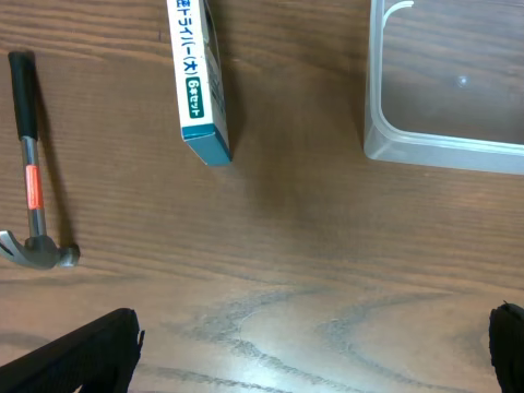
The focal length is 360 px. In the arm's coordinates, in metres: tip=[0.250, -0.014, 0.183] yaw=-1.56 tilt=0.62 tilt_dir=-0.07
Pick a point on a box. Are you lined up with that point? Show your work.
Box: pixel (193, 34)
Where the gripper would land if lowered vertically: (301, 277)
Offset right in the picture ≈ -0.074 m
Offset up in the picture ≈ 0.160 m
Picture right, in the arm's axes = (cos(yaw), sin(yaw)) = (cos(-1.56), sin(-1.56)) = (0.011, -1.000)
Picture up, in the arm's axes = (-sin(yaw), cos(yaw)) = (1.000, 0.011)
Move = offset right × picture right + offset up × picture up = -0.074 × (0.011, -1.000) + 0.160 × (1.000, 0.011) = (0.159, 0.076) m
New position = tip + move = (0.250, -0.014) + (0.159, 0.076) = (0.409, 0.062) m
Distance to move = √(0.159² + 0.076²) = 0.176 m
Lined up (within 0.02 m)? 0.176 ≥ 0.02, so no
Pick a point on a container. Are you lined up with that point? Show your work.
Container: pixel (515, 83)
Where the gripper would land if lowered vertically: (301, 277)
Offset right in the picture ≈ 0.192 m
Offset up in the picture ≈ 0.173 m
Picture right, in the arm's axes = (cos(yaw), sin(yaw)) = (cos(-1.56), sin(-1.56)) = (0.011, -1.000)
Picture up, in the arm's axes = (-sin(yaw), cos(yaw)) = (1.000, 0.011)
Move = offset right × picture right + offset up × picture up = 0.192 × (0.011, -1.000) + 0.173 × (1.000, 0.011) = (0.175, -0.190) m
New position = tip + move = (0.250, -0.014) + (0.175, -0.190) = (0.425, -0.204) m
Distance to move = √(0.175² + (-0.190)²) = 0.258 m
Lined up (within 0.02 m)? 0.258 ≥ 0.02, so no
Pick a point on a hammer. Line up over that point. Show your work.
Hammer: pixel (37, 255)
Where the gripper would land if lowered vertically: (301, 277)
Offset right in the picture ≈ -0.186 m
Offset up in the picture ≈ 0.016 m
Picture right, in the arm's axes = (cos(yaw), sin(yaw)) = (cos(-1.56), sin(-1.56)) = (0.011, -1.000)
Picture up, in the arm's axes = (-sin(yaw), cos(yaw)) = (1.000, 0.011)
Move = offset right × picture right + offset up × picture up = -0.186 × (0.011, -1.000) + 0.016 × (1.000, 0.011) = (0.014, 0.186) m
New position = tip + move = (0.250, -0.014) + (0.014, 0.186) = (0.264, 0.172) m
Distance to move = √(0.014² + 0.186²) = 0.187 m
Already lined up (within 0.02 m)? 0.187 ≥ 0.02, so no
